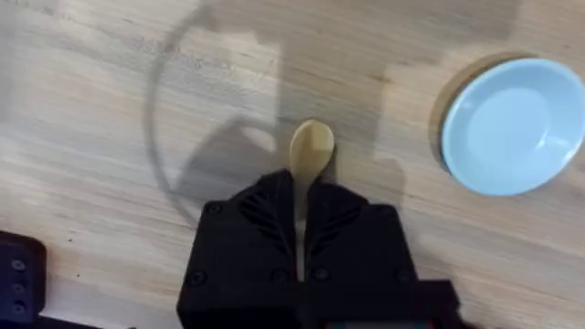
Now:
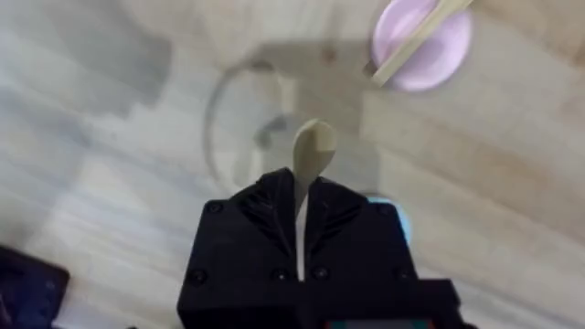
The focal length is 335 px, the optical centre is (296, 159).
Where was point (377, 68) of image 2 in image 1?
out of view
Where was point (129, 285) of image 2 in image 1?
[132, 254]
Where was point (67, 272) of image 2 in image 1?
[40, 245]
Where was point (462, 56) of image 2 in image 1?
out of view
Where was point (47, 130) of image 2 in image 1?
out of view
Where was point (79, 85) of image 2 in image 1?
out of view
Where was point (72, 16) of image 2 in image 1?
out of view
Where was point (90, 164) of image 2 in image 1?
[25, 70]
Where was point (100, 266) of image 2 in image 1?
[84, 231]
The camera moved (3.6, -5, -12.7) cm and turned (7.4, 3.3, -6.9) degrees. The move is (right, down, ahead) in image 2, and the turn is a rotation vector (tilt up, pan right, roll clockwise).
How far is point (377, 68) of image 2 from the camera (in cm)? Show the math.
In image 1: out of view, so can't triangulate
Depth ≈ 29.3 cm
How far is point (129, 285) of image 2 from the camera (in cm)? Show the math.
In image 1: (132, 254)
Lens distortion: small
With the camera's turn undone = (132, 254) rotated by (-7.4, -3.3, 6.9) degrees = (86, 283)
Disparity in x = 86 − 129 = -43 px
Pixels from centre = 86 − 296 = -210 px
Depth = (focal length × move right − pixels from centre × move ahead) / disparity = (335 × 3.6 − (-210) × (-12.7)) / (-43) = (1206 − 2667) / (-43) = -1461 / (-43) = 34.0 cm
